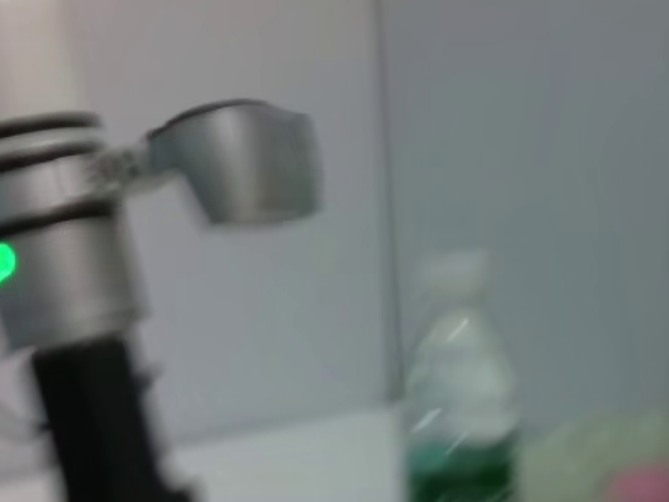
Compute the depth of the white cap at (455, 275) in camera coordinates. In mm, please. The camera is 481mm from the white cap at (455, 275).
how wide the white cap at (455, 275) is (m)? About 0.022m.
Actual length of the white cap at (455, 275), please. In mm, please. Estimated 31mm.
